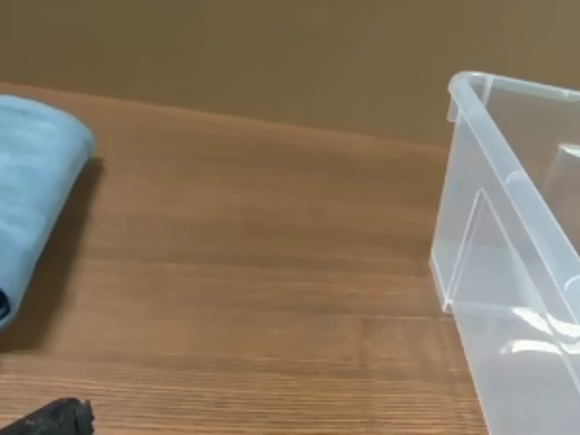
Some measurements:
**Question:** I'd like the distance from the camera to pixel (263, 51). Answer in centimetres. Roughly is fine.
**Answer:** Maybe 57 centimetres.

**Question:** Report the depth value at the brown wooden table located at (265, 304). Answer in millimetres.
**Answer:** 388 millimetres or so.

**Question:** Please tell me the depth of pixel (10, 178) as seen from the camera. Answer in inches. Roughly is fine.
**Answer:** About 15 inches from the camera.

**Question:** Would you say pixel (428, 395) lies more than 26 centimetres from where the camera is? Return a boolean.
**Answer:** true

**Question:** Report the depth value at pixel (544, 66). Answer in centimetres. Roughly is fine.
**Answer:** Depth: 57 centimetres.

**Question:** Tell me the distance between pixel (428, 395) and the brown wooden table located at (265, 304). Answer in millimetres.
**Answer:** Approximately 111 millimetres.

